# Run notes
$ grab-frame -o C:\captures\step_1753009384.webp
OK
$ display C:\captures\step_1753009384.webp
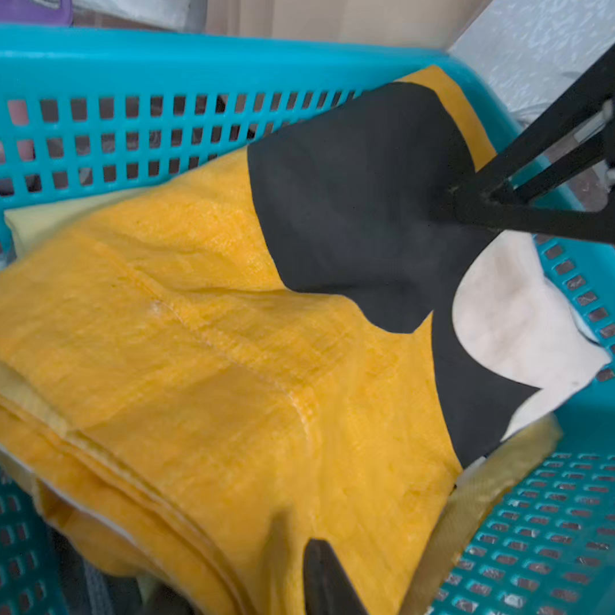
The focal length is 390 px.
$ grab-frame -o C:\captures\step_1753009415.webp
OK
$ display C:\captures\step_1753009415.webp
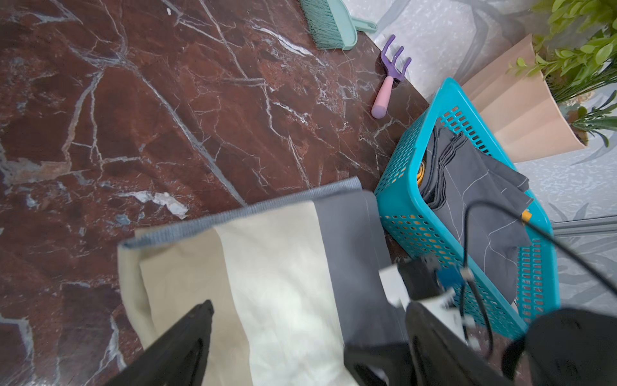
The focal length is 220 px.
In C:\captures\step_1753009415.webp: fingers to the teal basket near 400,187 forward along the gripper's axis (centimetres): 16.6
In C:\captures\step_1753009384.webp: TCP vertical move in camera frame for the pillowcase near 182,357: up
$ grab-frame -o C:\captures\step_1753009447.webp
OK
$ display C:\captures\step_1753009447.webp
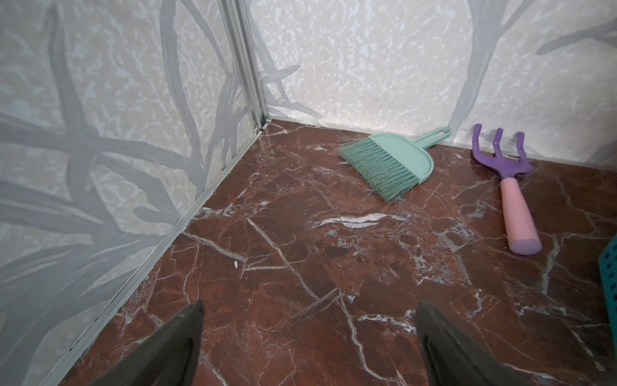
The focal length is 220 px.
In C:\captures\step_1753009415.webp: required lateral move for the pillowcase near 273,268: left
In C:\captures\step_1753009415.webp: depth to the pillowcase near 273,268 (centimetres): 22.3
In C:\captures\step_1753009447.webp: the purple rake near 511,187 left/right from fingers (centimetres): 26.5 right
